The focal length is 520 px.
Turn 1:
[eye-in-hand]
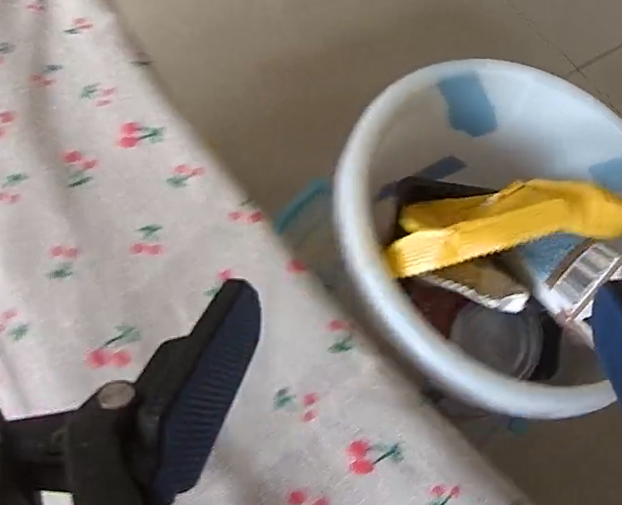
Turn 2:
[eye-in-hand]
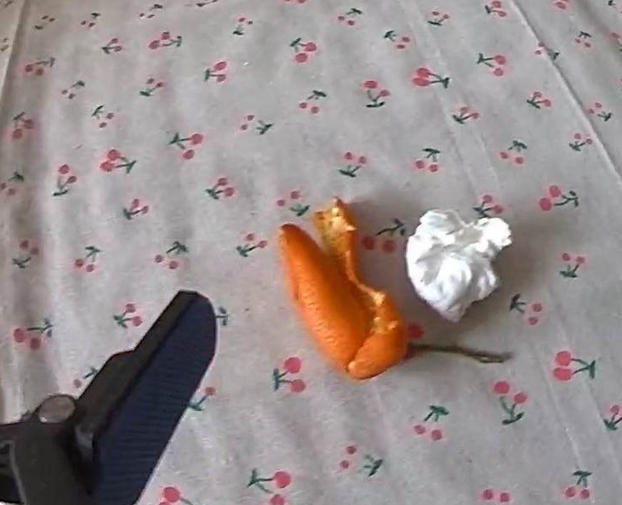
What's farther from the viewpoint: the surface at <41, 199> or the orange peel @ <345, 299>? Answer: surface at <41, 199>
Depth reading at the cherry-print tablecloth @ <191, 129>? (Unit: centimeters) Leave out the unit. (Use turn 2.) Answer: 23.8
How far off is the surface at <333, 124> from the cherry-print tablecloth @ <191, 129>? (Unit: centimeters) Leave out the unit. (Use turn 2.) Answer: 6.7
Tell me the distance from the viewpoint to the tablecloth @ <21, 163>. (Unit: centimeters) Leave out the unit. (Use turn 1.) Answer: 19.1
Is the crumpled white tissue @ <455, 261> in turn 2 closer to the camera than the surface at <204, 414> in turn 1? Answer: no
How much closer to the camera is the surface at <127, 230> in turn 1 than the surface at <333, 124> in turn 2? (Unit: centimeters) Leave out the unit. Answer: 4.4
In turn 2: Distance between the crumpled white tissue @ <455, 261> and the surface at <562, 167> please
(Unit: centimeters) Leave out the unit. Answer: 7.9
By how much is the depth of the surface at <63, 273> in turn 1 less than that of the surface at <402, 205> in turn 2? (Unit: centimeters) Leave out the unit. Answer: 3.8
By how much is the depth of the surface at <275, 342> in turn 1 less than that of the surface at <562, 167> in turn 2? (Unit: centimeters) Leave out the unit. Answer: 3.4
